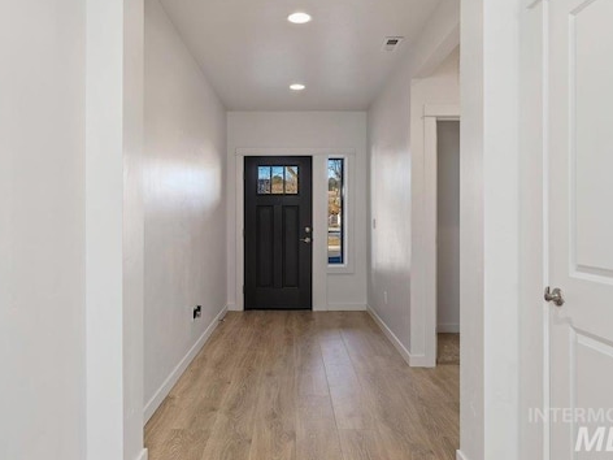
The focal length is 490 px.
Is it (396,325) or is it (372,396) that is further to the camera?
(396,325)

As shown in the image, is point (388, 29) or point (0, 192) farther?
point (388, 29)

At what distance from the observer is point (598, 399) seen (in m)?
1.58

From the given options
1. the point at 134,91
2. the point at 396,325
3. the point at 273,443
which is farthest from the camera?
the point at 396,325

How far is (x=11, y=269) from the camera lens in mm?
1419

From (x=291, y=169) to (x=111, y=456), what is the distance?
4.68m

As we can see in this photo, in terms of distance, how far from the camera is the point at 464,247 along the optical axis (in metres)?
2.30

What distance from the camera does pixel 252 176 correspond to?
6296 mm

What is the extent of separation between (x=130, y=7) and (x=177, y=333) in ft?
7.48

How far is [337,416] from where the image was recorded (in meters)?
2.93

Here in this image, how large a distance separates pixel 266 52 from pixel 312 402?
2659 millimetres

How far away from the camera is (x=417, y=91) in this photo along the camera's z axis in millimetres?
3929

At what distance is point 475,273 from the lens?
2.14m

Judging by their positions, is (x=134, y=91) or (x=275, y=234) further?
(x=275, y=234)

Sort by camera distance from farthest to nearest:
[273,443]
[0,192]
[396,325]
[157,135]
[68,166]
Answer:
[396,325] → [157,135] → [273,443] → [68,166] → [0,192]

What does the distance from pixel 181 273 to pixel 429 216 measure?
2.03m

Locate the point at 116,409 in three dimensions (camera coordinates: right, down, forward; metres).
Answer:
(-0.78, 0.74, 2.00)

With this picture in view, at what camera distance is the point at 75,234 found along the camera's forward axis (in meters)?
1.88

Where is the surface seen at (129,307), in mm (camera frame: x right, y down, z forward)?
(-764, 332, 2084)

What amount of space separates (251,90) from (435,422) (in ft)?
12.0

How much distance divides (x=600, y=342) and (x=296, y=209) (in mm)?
4930

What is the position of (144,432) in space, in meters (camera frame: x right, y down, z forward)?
(-0.88, 1.10, 2.66)

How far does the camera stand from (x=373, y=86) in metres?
4.98
